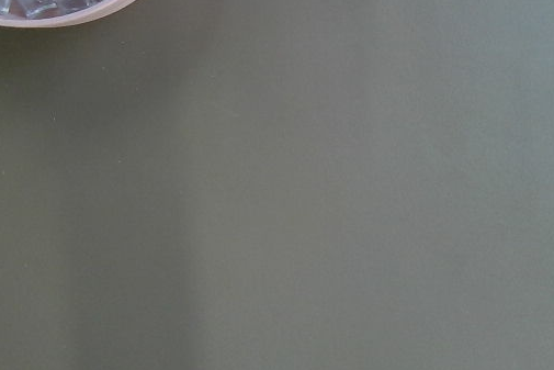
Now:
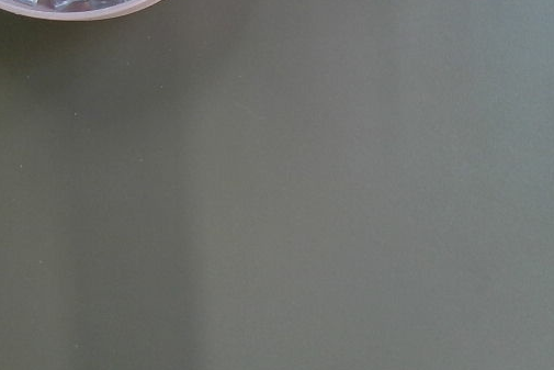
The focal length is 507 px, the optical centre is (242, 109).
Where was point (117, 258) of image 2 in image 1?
[101, 258]
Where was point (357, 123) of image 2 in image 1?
[329, 116]
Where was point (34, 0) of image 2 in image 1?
[6, 10]
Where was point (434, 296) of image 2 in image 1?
[412, 283]
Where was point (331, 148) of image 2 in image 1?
[305, 142]
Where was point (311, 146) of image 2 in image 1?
[285, 141]
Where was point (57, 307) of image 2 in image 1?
[44, 309]
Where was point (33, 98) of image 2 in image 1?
[13, 105]
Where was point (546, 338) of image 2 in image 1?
[524, 319]
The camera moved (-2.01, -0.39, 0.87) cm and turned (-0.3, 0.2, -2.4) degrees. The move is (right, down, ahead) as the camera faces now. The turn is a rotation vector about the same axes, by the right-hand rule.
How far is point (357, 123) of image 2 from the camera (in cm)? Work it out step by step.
Match in image 1: (329, 116)
Lens distortion: small
Without the rotation = (329, 116) rotated by (0.3, -0.2, 2.4) degrees = (327, 117)
Shift in x = 327 - 357 = -30 px
Pixels from centre = 327 - 242 = 85 px
Depth = (focal length * move right - pixels from centre * move ahead) / shift = (507 * (-2.01) - 85 * 0.87) / (-30) = (-1019.07 - 73.95) / (-30) = -1093.02 / (-30) = 36.4 cm
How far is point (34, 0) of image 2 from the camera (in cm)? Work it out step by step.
Match in image 1: (6, 10)
Lens distortion: small
Without the rotation = (6, 10) rotated by (0.3, -0.2, 2.4) degrees = (8, -3)
Shift in x = 8 - 34 = -26 px
Pixels from centre = 8 - 242 = -234 px
Depth = (focal length * move right - pixels from centre * move ahead) / shift = (507 * (-2.01) - (-234) * 0.87) / (-26) = (-1019.07 - (-203.58)) / (-26) = -815.49 / (-26) = 31.4 cm
